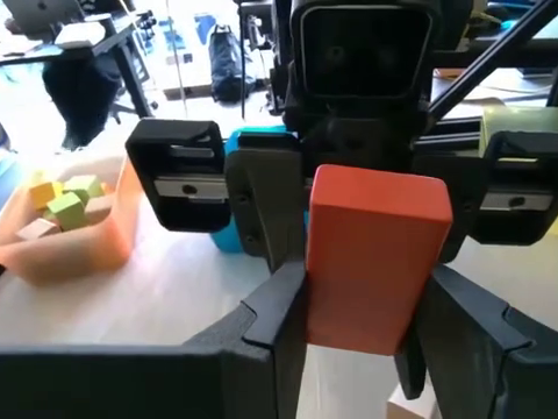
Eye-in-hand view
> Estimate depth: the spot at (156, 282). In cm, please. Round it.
It's roughly 41 cm from the lens.
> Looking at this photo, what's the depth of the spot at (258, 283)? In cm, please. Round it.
Roughly 39 cm.
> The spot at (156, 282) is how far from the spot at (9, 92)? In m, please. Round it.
About 3.06 m.
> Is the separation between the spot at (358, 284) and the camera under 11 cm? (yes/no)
yes
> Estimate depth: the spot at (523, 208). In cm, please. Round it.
Approximately 16 cm.
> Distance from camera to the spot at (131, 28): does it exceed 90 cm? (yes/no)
yes
